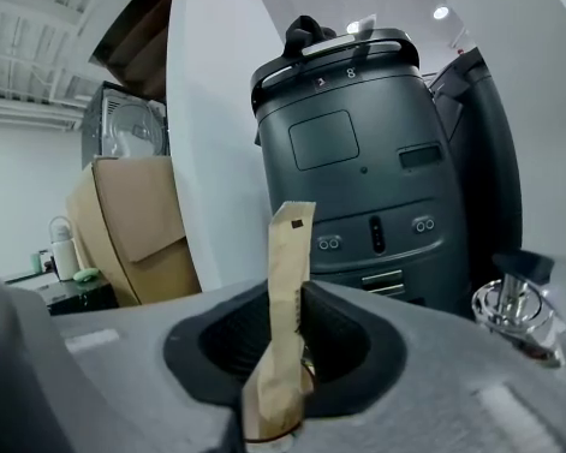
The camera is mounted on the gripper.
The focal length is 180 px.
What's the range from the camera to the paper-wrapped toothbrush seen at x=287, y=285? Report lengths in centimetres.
9.8 centimetres
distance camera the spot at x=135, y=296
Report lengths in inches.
15.9 inches
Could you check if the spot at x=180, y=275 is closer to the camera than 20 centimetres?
nope
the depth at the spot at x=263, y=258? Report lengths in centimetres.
74.9 centimetres
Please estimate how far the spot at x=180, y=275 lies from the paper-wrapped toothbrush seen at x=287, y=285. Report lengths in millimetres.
548 millimetres
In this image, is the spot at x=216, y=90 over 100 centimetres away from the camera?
nope
